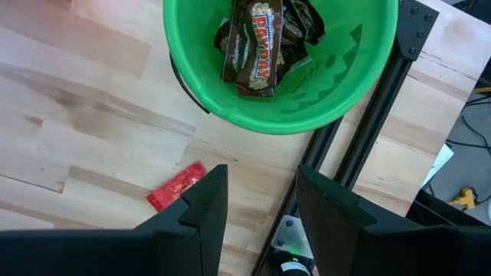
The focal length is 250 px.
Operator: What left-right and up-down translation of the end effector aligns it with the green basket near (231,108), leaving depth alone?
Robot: 2.0cm to the left and 1.0cm up.
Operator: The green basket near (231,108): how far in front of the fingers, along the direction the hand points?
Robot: Approximately 8.5cm.
